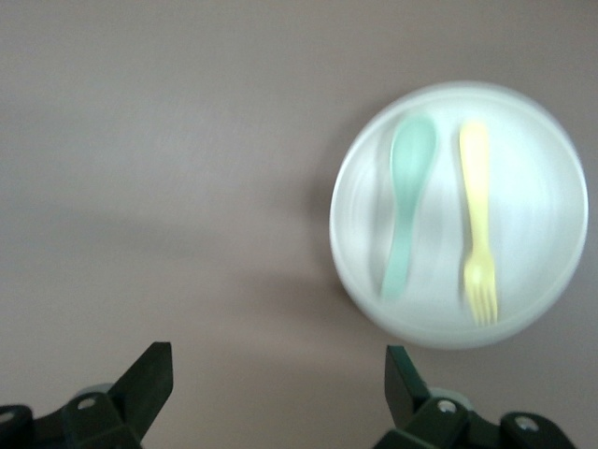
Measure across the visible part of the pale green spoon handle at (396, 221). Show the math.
Physical size ≈ 14.7 cm
Opposite edges: (381, 290), (421, 116)
Size in the image = √((421 - 381)² + (290 - 116)²) = 179 px
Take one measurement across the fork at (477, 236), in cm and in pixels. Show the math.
Physical size ≈ 17.2 cm
Opposite edges: (471, 121), (482, 324)
Size in the image = √((482 - 471)² + (324 - 121)²) = 203 px
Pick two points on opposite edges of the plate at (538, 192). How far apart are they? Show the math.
Physical size ≈ 22.5 cm
Opposite edges: (458, 82), (458, 348)
Size in the image = 348 - 82 = 266 px
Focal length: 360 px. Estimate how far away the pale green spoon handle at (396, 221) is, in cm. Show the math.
Depth = focal length · physical size / size in the image = 360 · 14.7 / 179 = 29.6 cm
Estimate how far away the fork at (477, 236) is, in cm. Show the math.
Depth = focal length · physical size / size in the image = 360 · 17.2 / 203 = 30.5 cm
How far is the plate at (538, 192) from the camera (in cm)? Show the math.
Depth = focal length · physical size / size in the image = 360 · 22.5 / 266 = 30.5 cm
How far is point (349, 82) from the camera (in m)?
0.294
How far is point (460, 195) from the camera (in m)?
0.301
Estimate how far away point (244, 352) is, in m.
0.320
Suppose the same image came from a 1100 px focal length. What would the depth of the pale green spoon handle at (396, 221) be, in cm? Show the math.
Depth = focal length · physical size / size in the image = 1100 · 14.7 / 179 = 90.3 cm
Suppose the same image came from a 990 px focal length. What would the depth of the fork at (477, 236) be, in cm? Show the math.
Depth = focal length · physical size / size in the image = 990 · 17.2 / 203 = 83.9 cm
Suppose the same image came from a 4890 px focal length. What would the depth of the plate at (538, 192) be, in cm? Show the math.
Depth = focal length · physical size / size in the image = 4890 · 22.5 / 266 = 413.6 cm
